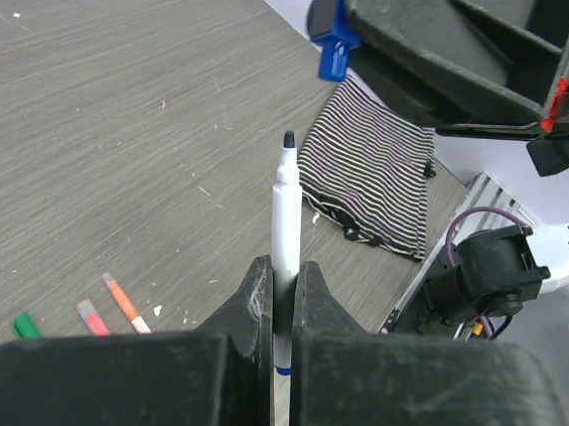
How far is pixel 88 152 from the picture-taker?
44.0 cm

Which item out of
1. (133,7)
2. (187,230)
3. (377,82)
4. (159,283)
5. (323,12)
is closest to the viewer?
(323,12)

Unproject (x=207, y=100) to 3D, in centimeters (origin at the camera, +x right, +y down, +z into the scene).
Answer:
(-10.6, -15.6, 55.1)

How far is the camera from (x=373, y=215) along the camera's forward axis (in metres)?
0.541

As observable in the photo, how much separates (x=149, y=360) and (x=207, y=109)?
0.539 meters

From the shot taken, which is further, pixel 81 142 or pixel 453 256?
pixel 453 256

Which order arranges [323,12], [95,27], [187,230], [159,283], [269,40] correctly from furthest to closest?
1. [269,40]
2. [95,27]
3. [187,230]
4. [159,283]
5. [323,12]

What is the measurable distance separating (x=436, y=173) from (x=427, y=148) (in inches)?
1.84

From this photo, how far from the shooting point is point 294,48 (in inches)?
27.20

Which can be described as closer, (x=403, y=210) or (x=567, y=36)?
(x=567, y=36)

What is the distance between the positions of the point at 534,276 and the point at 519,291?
0.85 inches

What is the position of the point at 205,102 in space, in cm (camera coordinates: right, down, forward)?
(-10.8, -15.2, 54.7)

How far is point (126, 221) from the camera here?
0.417m

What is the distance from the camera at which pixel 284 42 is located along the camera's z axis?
0.689m

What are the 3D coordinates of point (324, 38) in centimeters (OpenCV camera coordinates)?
(1.2, -5.3, 12.0)

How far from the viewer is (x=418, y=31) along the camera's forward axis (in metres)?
0.120

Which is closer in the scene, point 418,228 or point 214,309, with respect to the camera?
point 214,309

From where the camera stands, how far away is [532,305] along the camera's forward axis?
593 mm

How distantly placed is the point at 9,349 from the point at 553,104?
0.549 feet

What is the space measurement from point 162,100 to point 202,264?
0.235 m

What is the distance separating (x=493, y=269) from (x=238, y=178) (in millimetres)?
309

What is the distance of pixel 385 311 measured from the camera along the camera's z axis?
48.5 centimetres

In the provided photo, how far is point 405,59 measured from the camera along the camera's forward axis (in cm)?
12.3
